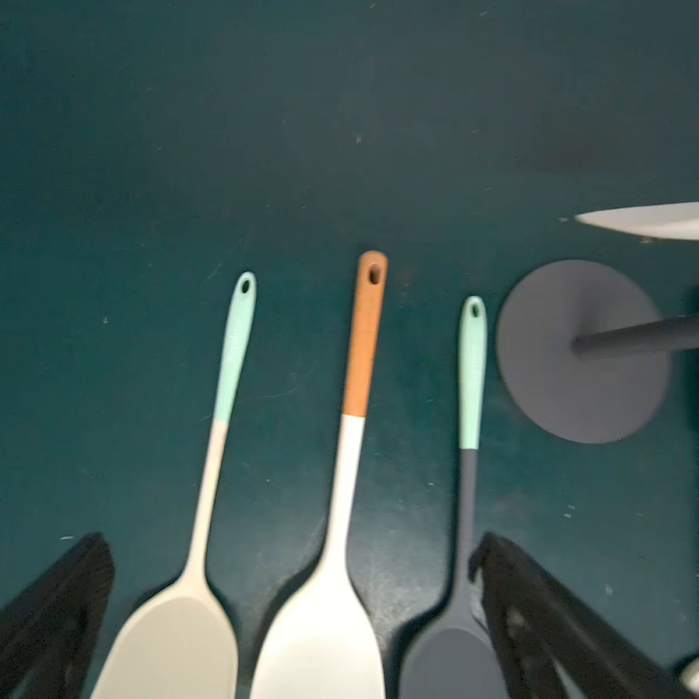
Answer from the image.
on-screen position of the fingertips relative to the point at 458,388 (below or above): below
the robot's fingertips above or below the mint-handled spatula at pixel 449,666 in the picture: above
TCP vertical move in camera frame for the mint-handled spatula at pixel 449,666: down
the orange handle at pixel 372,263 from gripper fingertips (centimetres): 25
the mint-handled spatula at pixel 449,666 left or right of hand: right
